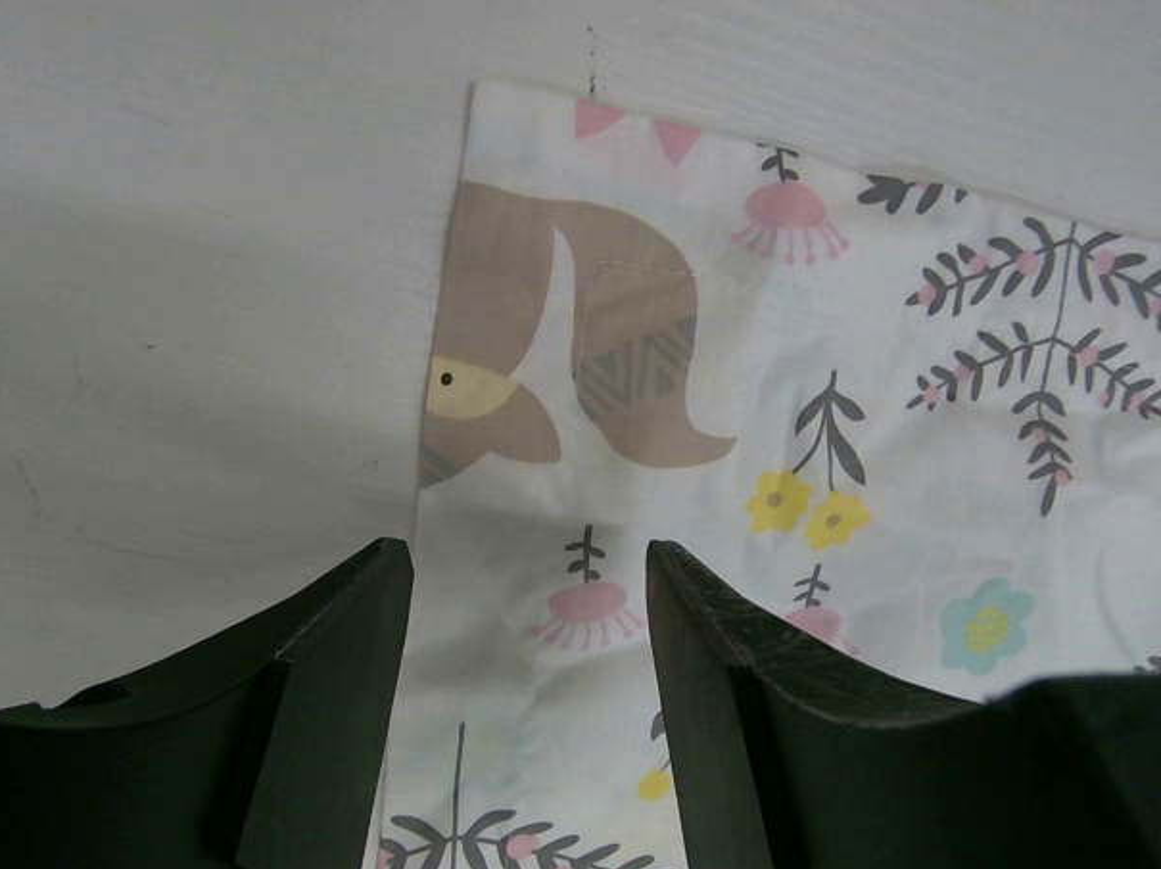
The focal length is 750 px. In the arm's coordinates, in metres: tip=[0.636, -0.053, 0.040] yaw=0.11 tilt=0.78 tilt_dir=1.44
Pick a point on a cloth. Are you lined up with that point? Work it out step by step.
Cloth: pixel (864, 388)
Where the gripper would land if lowered straight down: (512, 540)
Error right in the picture ≈ 0.081 m
Error up in the picture ≈ 0.031 m
Picture right, in the arm's axes = (cos(yaw), sin(yaw)) = (cos(0.11), sin(0.11)) = (0.994, 0.110)
Picture up, in the arm's axes = (-sin(yaw), cos(yaw)) = (-0.110, 0.994)
Move = error right × picture right + error up × picture up = 0.081 × (0.994, 0.110) + 0.031 × (-0.110, 0.994) = (0.077, 0.040) m
New position = tip + move = (0.636, -0.053) + (0.077, 0.040) = (0.713, -0.013) m
Distance to move = √(0.077² + 0.040²) = 0.087 m
Lined up (within 0.02 m)? 0.087 ≥ 0.02, so no
